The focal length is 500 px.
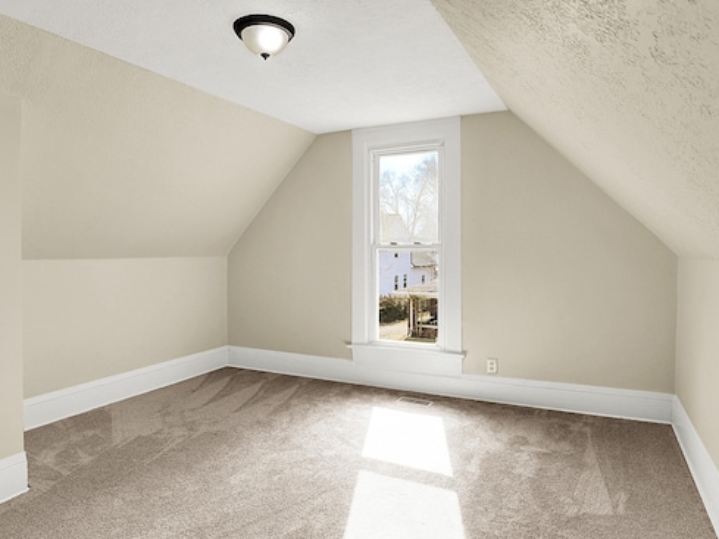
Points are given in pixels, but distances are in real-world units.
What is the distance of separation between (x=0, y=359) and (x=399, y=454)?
2.23 meters

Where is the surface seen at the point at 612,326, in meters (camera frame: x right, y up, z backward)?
(1.88, -0.42, -3.68)

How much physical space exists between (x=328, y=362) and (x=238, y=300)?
1212 millimetres

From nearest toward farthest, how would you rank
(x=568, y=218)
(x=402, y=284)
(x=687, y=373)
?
(x=687, y=373), (x=568, y=218), (x=402, y=284)

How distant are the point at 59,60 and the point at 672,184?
2952 mm

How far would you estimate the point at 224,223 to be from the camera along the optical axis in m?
4.86

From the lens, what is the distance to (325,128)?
452 cm

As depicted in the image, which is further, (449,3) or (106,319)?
(106,319)

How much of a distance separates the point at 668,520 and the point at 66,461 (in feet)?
10.6

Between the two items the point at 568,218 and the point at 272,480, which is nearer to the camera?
the point at 272,480

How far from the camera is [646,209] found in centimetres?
278

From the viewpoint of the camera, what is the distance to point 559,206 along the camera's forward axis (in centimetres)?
381

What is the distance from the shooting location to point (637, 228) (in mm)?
3581

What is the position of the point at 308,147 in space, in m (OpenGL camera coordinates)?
(-0.49, 1.17, -4.81)

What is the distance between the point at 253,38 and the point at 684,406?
11.0ft

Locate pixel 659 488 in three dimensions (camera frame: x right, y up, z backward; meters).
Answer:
(1.57, -1.14, -2.59)

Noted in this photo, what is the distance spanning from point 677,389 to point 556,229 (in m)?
1.40

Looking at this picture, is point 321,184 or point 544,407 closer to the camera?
point 544,407

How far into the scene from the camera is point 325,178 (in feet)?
15.6

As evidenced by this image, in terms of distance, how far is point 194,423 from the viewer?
3648 mm

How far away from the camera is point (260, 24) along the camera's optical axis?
236 cm

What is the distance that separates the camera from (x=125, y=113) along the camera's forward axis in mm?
3203

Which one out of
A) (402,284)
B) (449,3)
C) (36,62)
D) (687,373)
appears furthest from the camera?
(402,284)
